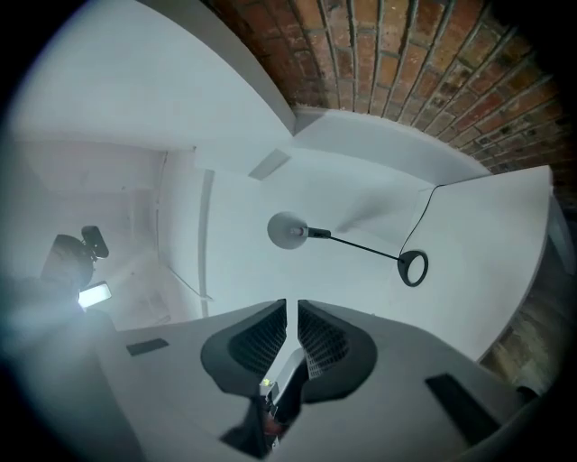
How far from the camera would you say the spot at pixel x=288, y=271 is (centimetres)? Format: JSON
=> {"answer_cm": 79.1}
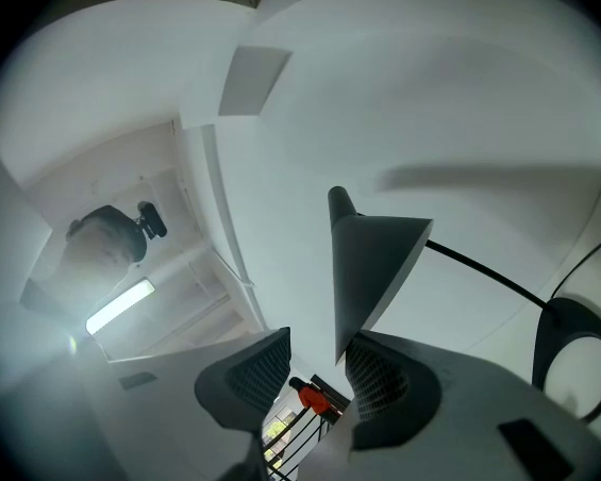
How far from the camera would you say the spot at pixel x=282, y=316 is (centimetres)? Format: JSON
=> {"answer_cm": 122.6}
